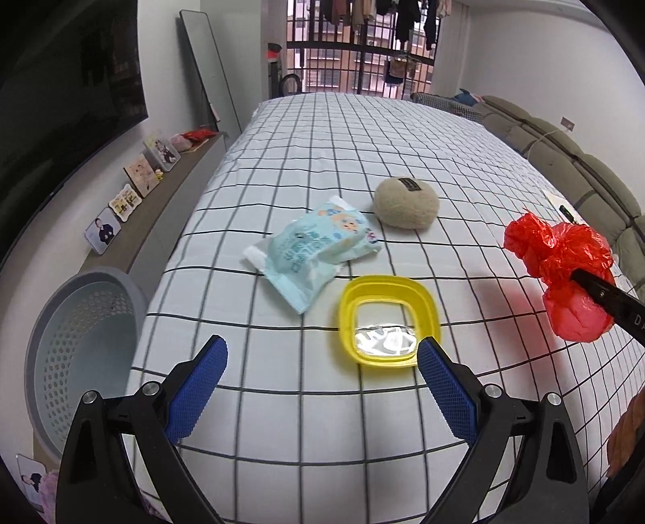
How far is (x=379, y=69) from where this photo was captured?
280.9 centimetres

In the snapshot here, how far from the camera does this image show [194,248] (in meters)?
0.207

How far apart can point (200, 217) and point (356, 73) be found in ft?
13.061

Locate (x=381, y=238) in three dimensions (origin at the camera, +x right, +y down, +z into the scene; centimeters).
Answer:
(5.8, -3.1, 23.7)

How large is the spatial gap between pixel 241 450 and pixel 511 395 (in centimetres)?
19.7

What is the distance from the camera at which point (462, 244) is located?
0.239m

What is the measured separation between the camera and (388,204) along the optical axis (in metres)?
0.229

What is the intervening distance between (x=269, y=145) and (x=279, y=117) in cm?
21.4

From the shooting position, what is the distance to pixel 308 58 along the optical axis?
2.690m

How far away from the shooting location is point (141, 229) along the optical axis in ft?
2.531

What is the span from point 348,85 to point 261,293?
4.078 metres

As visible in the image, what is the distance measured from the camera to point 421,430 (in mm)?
124

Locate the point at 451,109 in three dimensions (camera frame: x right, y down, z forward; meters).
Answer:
(0.872, -1.084, 1.244)

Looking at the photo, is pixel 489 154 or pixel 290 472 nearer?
pixel 290 472

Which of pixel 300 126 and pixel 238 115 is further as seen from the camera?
pixel 238 115

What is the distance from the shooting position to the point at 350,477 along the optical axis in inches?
4.16

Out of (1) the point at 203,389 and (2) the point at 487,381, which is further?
(2) the point at 487,381

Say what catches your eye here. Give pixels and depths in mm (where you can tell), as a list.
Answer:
- beige woolly ball (404,203): 223 mm
- crumpled red plastic bag (564,258)
- grey perforated basket (81,346)
- yellow square plastic lid ring (387,298)
- pale blue wipes packet (314,245): 176 mm
- checked white bed (342,136): 428 mm
